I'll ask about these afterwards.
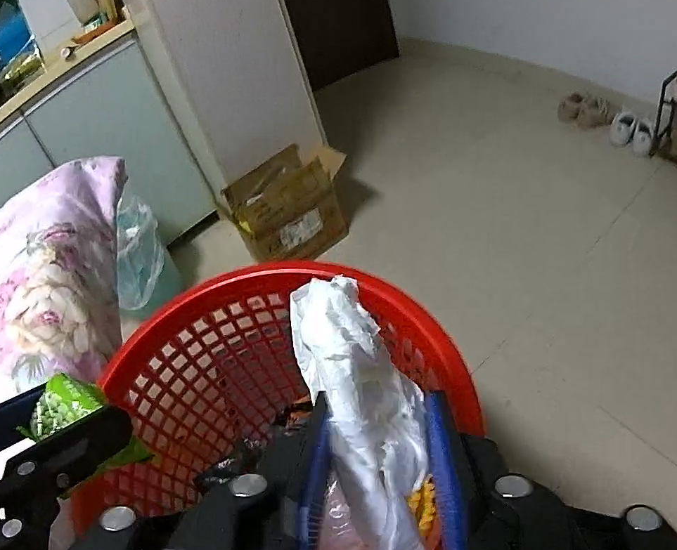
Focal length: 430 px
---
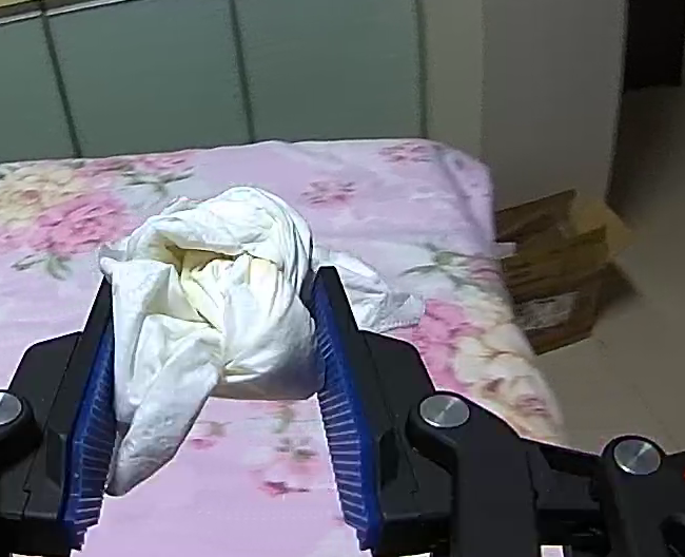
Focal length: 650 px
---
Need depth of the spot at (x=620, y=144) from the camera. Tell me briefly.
Approximately 189.8 cm.
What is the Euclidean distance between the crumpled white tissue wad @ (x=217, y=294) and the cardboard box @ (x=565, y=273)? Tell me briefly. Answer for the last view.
Straight line: 115.6 cm.
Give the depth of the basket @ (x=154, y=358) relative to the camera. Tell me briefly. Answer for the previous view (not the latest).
Approximately 24.0 cm.
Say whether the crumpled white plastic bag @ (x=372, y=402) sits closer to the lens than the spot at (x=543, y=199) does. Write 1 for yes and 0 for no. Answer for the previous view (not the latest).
1
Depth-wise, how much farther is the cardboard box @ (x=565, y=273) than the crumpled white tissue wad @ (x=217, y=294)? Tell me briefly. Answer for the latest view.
by 107.0 cm
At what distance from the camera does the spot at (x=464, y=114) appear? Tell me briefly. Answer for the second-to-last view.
It's roughly 158.4 cm from the lens.
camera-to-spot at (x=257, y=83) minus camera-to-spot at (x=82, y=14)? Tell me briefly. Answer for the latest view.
Looks like 17.9 cm.
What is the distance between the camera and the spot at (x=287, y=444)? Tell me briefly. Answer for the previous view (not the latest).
Maybe 9.2 cm.
